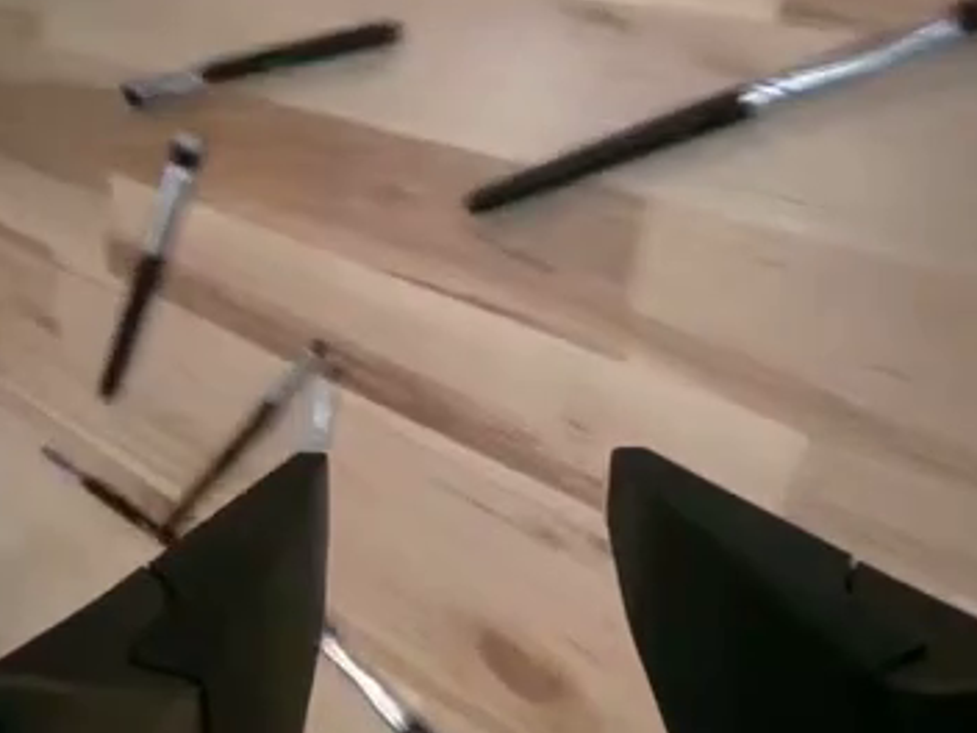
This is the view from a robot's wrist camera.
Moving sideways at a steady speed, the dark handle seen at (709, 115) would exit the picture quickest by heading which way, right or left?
right
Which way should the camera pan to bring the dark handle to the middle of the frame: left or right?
right
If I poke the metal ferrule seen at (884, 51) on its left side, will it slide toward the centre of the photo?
no
